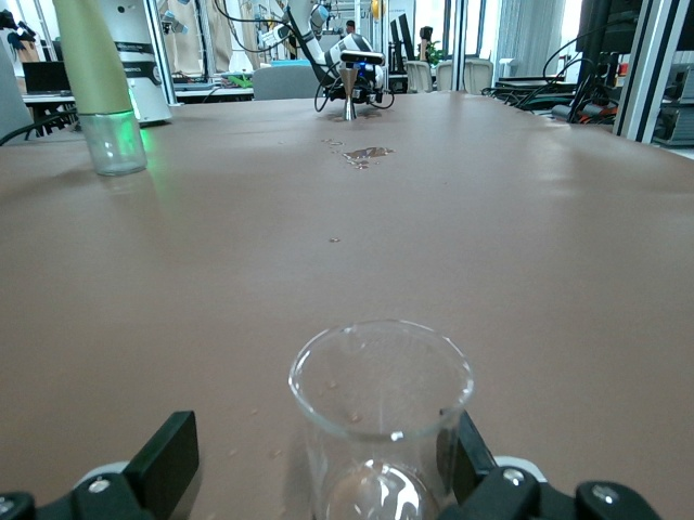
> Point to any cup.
(380, 412)
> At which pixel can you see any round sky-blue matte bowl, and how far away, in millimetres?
not in this picture
